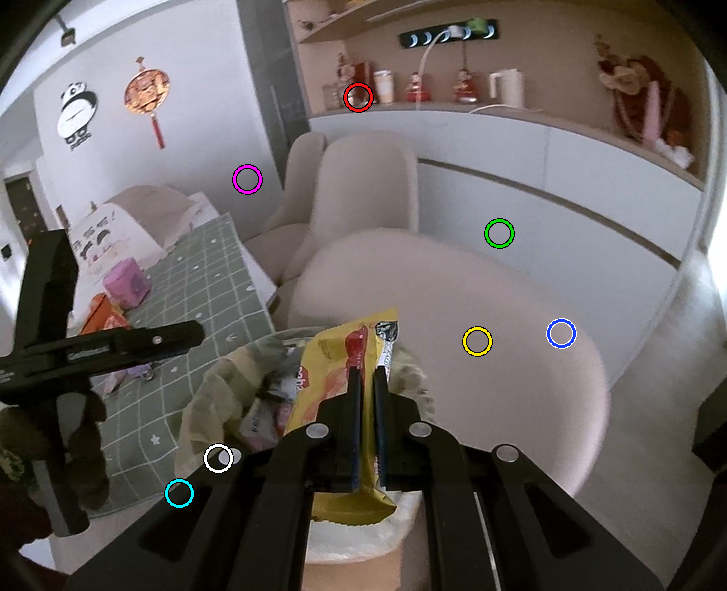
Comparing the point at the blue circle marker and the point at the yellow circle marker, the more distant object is the point at the yellow circle marker.
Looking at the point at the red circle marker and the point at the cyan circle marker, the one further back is the point at the red circle marker.
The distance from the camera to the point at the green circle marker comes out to 30.3 inches.
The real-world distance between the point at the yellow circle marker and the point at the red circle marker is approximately 57.5 inches.
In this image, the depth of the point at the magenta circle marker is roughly 79.6 inches.
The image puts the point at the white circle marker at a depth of 2.4 inches.
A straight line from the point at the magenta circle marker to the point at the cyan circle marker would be 96.2 inches long.
